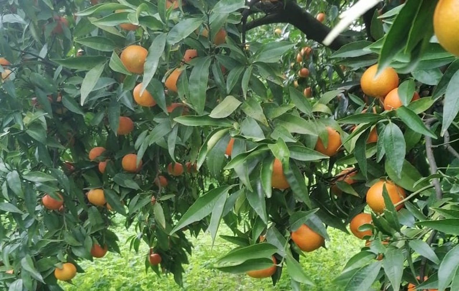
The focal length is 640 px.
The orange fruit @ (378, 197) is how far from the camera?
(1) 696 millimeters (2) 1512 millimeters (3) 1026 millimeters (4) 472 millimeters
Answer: (3) 1026 millimeters
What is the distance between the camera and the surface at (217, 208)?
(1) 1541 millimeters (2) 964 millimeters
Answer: (2) 964 millimeters
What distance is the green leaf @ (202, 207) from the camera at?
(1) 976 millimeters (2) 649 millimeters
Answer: (1) 976 millimeters
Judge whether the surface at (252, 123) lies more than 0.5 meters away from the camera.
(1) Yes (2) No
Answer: (1) Yes
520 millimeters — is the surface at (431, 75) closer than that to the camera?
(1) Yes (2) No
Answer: (2) No
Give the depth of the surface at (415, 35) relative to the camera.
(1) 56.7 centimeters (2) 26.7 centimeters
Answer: (1) 56.7 centimeters
